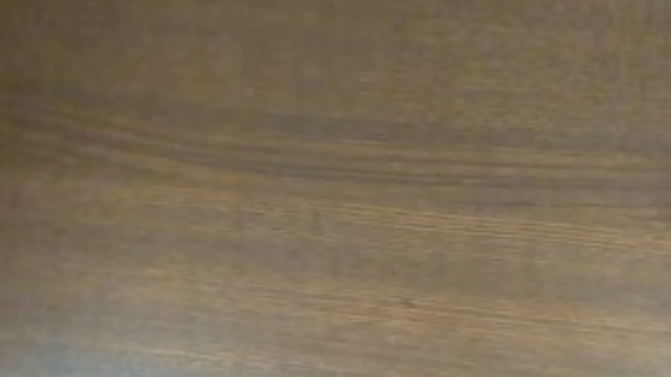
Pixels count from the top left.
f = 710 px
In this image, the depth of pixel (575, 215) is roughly 15.0in.
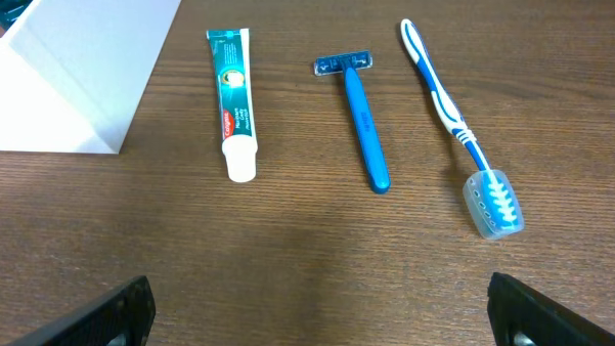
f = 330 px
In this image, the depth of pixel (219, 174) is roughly 8.5in.
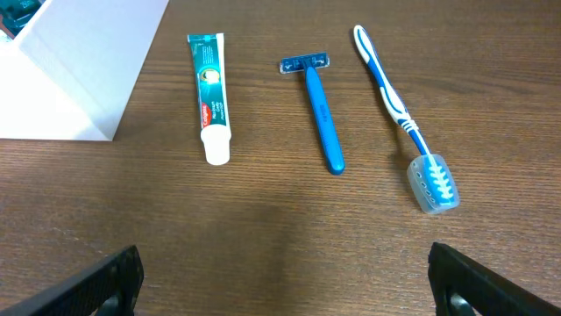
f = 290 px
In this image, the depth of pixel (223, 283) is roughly 6.8in.
